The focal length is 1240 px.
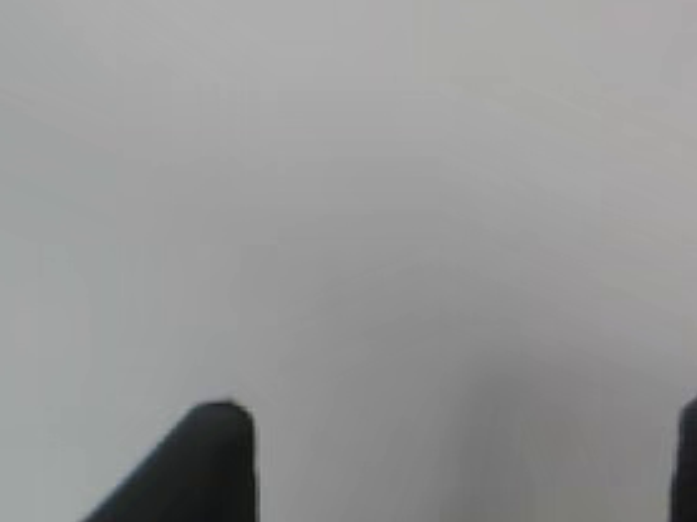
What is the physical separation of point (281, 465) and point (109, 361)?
5.3 centimetres

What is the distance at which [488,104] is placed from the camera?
1.088 ft

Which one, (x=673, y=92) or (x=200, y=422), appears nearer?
(x=200, y=422)

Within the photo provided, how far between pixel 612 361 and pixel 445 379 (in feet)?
0.150

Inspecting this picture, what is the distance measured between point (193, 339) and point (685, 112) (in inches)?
5.76

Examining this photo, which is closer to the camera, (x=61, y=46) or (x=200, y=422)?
(x=200, y=422)

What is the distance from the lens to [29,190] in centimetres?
33.7

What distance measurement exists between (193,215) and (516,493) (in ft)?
0.376

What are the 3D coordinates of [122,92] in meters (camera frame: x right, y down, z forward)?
(-0.060, -0.045, 0.334)

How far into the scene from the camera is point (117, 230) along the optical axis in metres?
0.337

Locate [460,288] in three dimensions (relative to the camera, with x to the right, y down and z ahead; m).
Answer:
(0.030, 0.008, 0.336)

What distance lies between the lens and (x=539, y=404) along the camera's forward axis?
338mm

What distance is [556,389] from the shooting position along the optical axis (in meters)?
0.337

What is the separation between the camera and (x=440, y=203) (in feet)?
1.097

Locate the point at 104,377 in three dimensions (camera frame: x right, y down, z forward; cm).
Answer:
(-6.4, 3.0, 34.0)

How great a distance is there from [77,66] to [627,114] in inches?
5.83

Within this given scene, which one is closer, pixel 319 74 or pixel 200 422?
pixel 200 422

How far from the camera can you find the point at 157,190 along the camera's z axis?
336 millimetres

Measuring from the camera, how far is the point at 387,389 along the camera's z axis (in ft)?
1.110

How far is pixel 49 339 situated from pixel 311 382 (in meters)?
0.070

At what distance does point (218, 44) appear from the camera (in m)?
0.332
